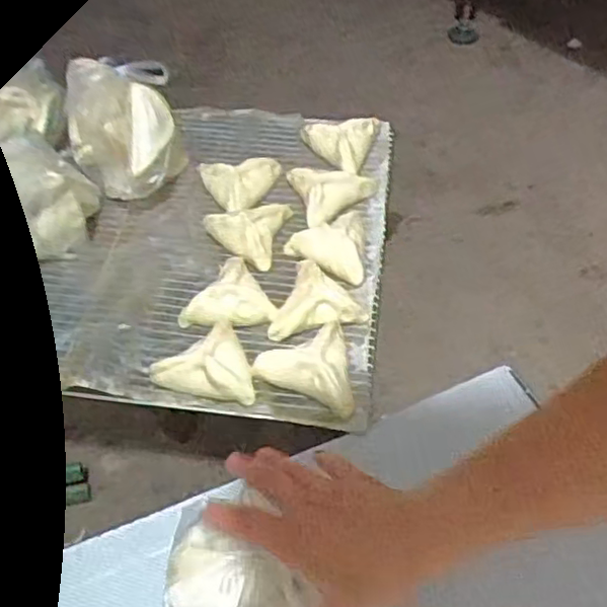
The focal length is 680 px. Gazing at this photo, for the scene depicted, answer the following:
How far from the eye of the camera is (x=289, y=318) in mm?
740

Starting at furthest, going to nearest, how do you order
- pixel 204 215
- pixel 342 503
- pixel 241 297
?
1. pixel 204 215
2. pixel 241 297
3. pixel 342 503

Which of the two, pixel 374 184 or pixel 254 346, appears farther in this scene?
pixel 374 184

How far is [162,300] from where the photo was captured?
0.787 metres

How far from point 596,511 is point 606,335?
34.49 inches

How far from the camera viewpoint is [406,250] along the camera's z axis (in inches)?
50.17

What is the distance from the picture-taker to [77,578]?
58.0cm

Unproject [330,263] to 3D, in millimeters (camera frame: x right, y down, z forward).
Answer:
(32, -46, 794)

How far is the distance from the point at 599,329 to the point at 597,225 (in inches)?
10.09

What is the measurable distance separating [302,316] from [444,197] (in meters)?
0.734

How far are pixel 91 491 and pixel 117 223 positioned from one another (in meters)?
0.377

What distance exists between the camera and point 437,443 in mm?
663

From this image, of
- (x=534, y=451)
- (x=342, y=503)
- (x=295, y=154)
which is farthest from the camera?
(x=295, y=154)

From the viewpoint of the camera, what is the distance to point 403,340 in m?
1.137

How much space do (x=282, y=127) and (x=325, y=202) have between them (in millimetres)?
197

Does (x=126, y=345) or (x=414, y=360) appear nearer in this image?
(x=126, y=345)

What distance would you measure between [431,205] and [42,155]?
0.795 meters

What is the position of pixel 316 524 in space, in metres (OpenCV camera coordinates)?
(0.008, 0.130, 0.399)

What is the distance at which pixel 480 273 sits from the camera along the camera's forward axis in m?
1.229

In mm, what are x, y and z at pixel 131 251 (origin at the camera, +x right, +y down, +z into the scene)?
(-213, -64, 841)

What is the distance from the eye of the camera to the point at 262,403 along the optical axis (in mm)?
671

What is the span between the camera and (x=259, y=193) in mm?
887
